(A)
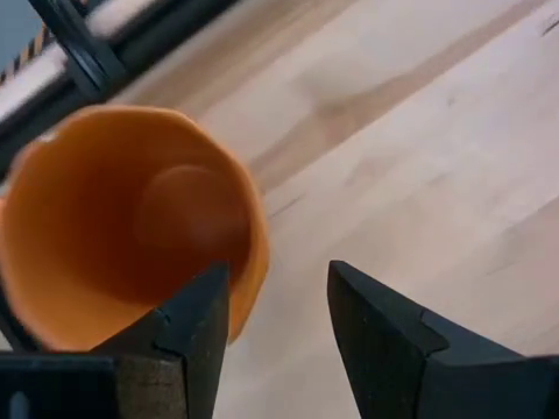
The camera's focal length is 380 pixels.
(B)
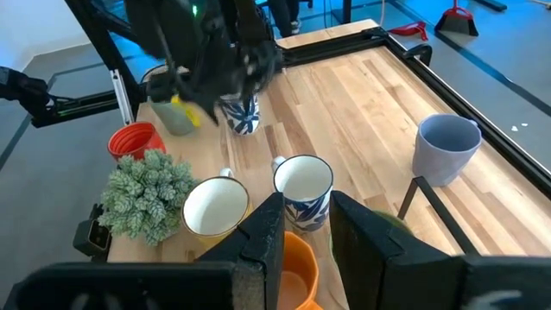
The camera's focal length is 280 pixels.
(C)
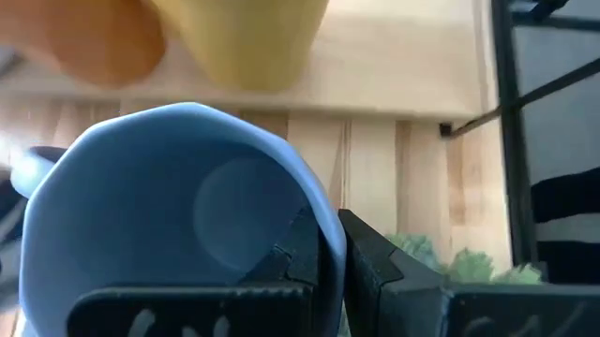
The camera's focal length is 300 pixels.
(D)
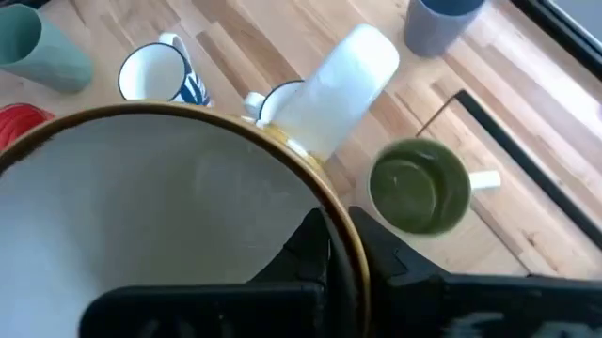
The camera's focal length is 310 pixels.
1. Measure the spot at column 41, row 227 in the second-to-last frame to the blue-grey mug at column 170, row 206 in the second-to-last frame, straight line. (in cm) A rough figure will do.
approximately 5 cm
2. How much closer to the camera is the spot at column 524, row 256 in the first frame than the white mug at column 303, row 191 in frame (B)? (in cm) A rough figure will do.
22 cm
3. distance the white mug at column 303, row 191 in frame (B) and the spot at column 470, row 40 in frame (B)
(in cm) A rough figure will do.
approximately 276 cm
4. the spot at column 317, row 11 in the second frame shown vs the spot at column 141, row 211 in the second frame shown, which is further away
the spot at column 317, row 11 in the second frame shown
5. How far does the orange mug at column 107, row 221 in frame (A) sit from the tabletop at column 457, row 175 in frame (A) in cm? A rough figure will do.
approximately 18 cm
